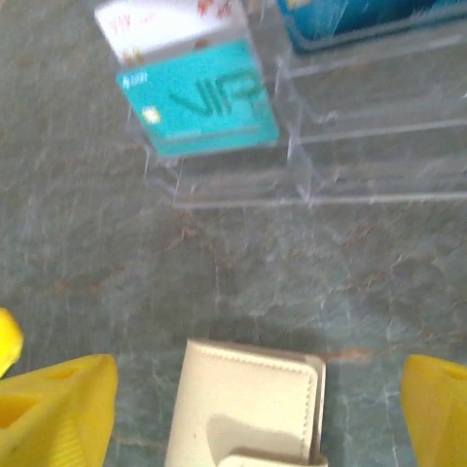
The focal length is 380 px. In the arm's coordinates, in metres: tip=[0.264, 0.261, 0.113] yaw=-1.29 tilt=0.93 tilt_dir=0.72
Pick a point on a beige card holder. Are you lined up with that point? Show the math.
Beige card holder: at (249, 404)
Where the gripper would land if lowered vertically: (365, 372)
Gap right in the image ≈ -0.047 m
Gap up in the image ≈ -0.014 m
Image right, in the arm's axes = (cos(yaw), sin(yaw)) = (cos(-1.29), sin(-1.29)) = (0.277, -0.961)
Image up, in the arm's axes = (-sin(yaw), cos(yaw)) = (0.961, 0.277)
Move = gap right × image right + gap up × image up = -0.047 × (0.277, -0.961) + (-0.014) × (0.961, 0.277) = (-0.026, 0.041) m
Target = tip + move = (0.264, 0.261) + (-0.026, 0.041) = (0.238, 0.302) m
Distance to move = √((-0.026)² + 0.041²) = 0.049 m
Lined up (within 0.02 m)? 0.049 ≥ 0.02, so no
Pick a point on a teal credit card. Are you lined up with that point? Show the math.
Teal credit card: at (199, 102)
Where the gripper would land if lowered vertically: (365, 372)
Gap right in the image ≈ -0.062 m
Gap up in the image ≈ 0.136 m
Image right, in the arm's axes = (cos(yaw), sin(yaw)) = (cos(-1.29), sin(-1.29)) = (0.277, -0.961)
Image up, in the arm's axes = (-sin(yaw), cos(yaw)) = (0.961, 0.277)
Move = gap right × image right + gap up × image up = -0.062 × (0.277, -0.961) + 0.136 × (0.961, 0.277) = (0.114, 0.097) m
Target = tip + move = (0.264, 0.261) + (0.114, 0.097) = (0.378, 0.358) m
Distance to move = √(0.114² + 0.097²) = 0.150 m
Lined up (within 0.02 m)? 0.150 ≥ 0.02, so no
